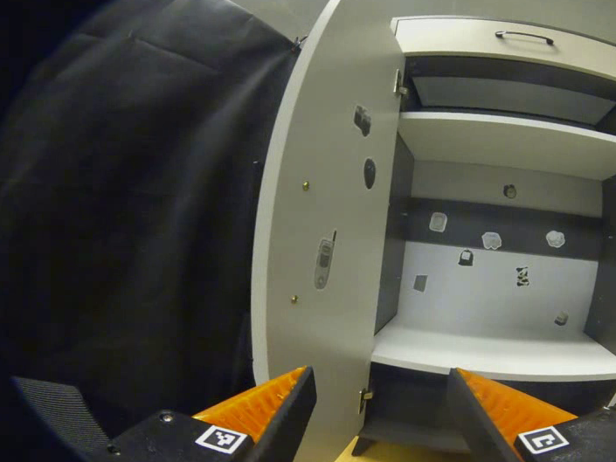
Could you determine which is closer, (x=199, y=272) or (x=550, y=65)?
(x=550, y=65)

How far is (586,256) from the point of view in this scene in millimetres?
375

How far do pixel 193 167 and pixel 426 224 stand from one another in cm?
57.1

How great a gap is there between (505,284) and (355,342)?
40.9cm

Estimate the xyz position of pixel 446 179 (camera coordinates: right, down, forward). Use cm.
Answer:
(31.0, -14.2, 57.7)

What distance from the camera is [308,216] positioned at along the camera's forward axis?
211 mm

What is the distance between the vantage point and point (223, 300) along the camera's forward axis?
27.05 inches

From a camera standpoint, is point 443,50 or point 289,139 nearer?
point 289,139

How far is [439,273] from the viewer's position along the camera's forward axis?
0.57 m

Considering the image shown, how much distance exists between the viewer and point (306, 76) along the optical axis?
0.18m

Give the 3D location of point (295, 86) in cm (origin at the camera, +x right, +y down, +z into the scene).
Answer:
(-1.6, -11.9, 18.0)

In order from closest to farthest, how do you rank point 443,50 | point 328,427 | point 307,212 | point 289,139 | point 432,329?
point 289,139, point 307,212, point 328,427, point 443,50, point 432,329

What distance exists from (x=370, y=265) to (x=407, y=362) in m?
0.17

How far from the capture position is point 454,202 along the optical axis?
56.3cm

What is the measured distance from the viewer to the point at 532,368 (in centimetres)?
26.1

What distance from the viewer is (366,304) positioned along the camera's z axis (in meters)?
0.33

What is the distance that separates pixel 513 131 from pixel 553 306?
0.44 metres

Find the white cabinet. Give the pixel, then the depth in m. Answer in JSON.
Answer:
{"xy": [508, 194], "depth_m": 0.495}
